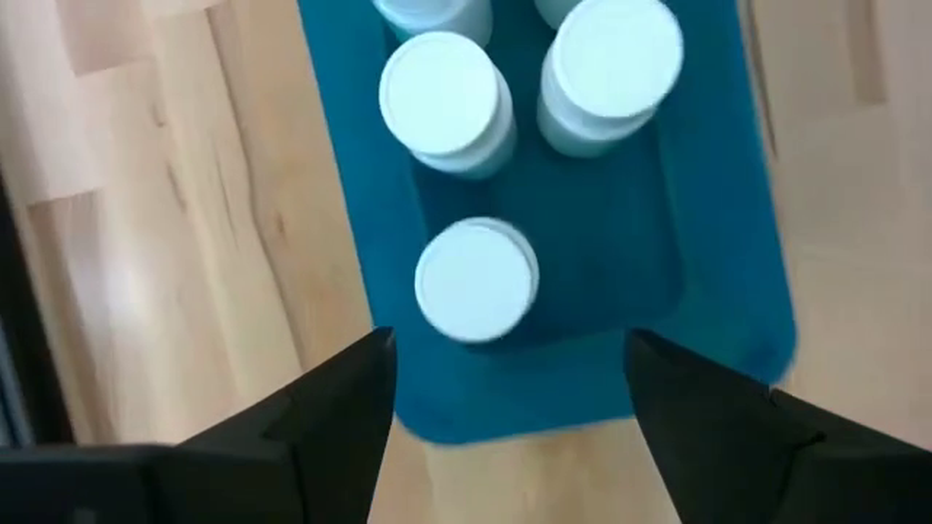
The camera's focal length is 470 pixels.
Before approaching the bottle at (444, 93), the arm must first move 1.8 cm to the left and 5.6 cm up.
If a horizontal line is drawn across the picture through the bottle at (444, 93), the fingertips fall below it.
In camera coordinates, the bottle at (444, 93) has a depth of 13.7 cm.
